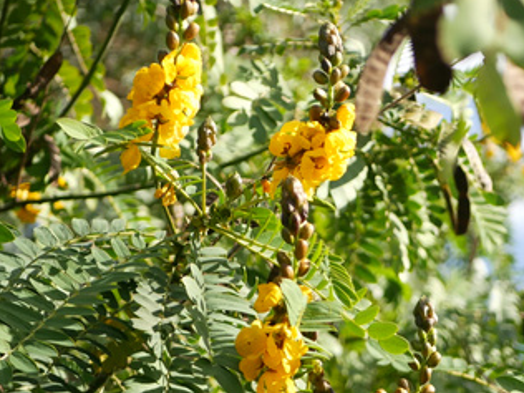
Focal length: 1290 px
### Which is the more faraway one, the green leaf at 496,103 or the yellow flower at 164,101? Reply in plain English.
I think the yellow flower.

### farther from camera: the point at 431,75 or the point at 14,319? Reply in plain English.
The point at 14,319 is further.

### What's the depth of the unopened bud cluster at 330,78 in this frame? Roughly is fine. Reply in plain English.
It's roughly 1005 mm from the lens.

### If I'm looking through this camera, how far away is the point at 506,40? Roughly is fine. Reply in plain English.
658 mm from the camera.

